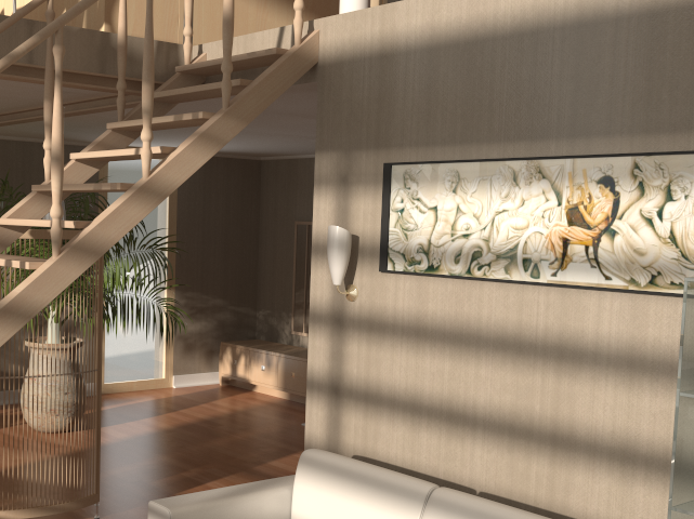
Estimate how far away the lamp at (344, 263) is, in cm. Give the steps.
Endpoints: (343, 228), (341, 293)
Actual size: about 30.5 cm
Size in pixels = sqrt((343 - 341)^2 + (293 - 228)^2) = 65 px
Focal length: about 960 px
Distance = focal length * actual size / size in pixels = 960 * 30.5 / 65 = 450.5 cm
